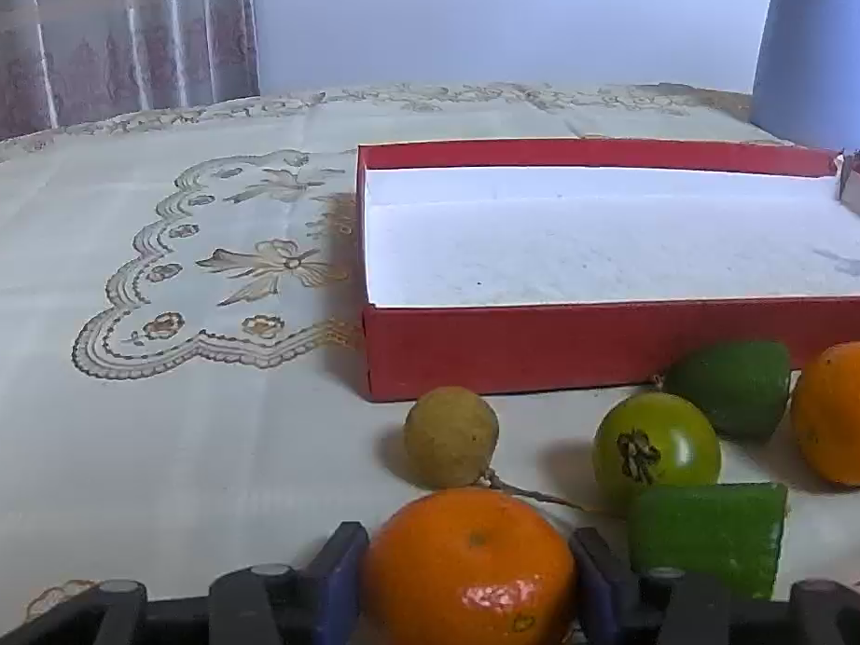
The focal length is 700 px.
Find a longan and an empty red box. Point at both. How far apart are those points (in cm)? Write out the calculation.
Longan: at (452, 435), depth ≈ 18.2 cm
Empty red box: at (679, 342), depth ≈ 22.2 cm
Offset in the image plane ≈ 7.8 cm
Depth offset = 22.2 − 18.2 = 4.0 cm
Total distance = √(offset in the image plane² + depth offset²) = √(7.8² + 4.0²) = 8.8 cm
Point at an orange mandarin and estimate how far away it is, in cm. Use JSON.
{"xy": [469, 584], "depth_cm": 12.7}
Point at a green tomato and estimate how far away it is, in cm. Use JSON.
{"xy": [656, 449], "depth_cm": 16.5}
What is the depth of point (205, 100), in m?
1.224
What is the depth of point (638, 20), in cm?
109.0
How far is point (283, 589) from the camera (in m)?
0.104
